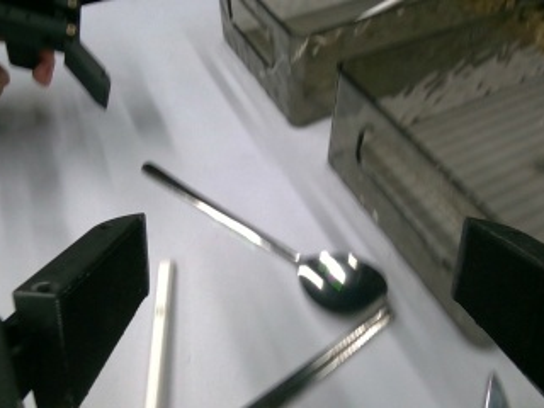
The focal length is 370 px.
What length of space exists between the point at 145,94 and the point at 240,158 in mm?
117

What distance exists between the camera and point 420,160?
167mm

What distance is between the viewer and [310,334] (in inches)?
7.59

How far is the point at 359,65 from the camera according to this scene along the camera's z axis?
0.21 metres

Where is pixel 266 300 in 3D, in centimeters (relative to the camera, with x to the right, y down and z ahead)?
(-0.3, 5.3, 20.4)

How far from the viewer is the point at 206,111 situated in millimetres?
301

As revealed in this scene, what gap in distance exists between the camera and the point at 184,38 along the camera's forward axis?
367mm

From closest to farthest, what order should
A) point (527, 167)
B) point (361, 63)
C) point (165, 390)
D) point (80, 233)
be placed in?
1. point (165, 390)
2. point (361, 63)
3. point (80, 233)
4. point (527, 167)

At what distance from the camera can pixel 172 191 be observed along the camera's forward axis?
25.2cm

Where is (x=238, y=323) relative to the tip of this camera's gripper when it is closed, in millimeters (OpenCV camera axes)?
(-24, 57, 84)

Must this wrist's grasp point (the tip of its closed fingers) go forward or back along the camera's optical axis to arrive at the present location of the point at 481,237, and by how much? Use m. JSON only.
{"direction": "back", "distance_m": 0.027}

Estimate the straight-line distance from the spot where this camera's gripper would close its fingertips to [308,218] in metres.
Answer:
0.12

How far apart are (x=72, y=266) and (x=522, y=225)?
0.25 m

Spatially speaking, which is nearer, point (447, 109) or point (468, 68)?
point (468, 68)

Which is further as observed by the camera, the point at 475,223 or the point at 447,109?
the point at 447,109

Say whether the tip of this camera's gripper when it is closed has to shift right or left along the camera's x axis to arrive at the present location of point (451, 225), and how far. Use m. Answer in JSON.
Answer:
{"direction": "right", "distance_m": 0.073}

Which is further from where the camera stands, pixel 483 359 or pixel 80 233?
pixel 80 233

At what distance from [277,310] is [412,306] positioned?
0.237 ft

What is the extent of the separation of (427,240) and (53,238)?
22.2 cm

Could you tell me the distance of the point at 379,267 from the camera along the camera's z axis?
214mm

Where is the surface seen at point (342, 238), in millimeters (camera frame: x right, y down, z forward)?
(43, 21, 226)

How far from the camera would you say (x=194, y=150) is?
0.903 ft

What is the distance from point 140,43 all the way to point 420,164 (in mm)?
313

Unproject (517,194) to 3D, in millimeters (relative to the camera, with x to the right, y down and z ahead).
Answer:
(160, -6, 243)

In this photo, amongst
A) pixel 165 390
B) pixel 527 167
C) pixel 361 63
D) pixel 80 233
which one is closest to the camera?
pixel 165 390

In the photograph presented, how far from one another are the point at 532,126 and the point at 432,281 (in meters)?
0.17

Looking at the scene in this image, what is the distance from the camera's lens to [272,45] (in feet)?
0.84
